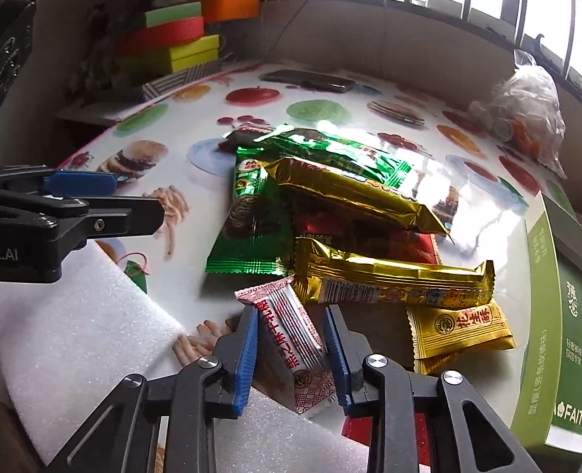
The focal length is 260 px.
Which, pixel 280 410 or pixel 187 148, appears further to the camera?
pixel 187 148

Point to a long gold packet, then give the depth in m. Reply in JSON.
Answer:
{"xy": [394, 280], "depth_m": 0.121}

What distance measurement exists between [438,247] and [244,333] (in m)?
0.15

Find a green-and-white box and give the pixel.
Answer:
(555, 338)

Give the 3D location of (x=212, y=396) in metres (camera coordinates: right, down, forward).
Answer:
(-0.023, 0.047, 0.063)

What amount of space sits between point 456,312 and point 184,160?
0.25 metres

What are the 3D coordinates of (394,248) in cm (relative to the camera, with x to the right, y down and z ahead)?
(6.2, 0.7, 14.4)

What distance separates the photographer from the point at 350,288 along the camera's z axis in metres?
0.12

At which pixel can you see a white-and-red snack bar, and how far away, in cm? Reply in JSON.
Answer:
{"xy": [294, 350], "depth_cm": 10.4}

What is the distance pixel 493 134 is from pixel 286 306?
0.51 m

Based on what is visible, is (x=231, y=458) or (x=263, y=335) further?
(x=263, y=335)

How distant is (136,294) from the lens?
0.433 ft

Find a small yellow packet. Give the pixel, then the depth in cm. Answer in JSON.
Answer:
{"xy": [462, 329], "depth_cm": 10.5}

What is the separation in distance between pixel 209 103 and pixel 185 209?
23.9 cm

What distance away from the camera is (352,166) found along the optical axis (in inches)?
6.63

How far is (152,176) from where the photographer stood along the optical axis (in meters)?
0.21

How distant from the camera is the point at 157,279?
145 millimetres

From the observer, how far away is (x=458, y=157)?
0.26 m

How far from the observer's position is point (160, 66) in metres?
0.40

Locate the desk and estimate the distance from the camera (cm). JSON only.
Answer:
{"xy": [191, 138], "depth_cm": 25.8}

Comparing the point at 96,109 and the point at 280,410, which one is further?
the point at 96,109

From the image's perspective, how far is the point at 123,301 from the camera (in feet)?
0.42
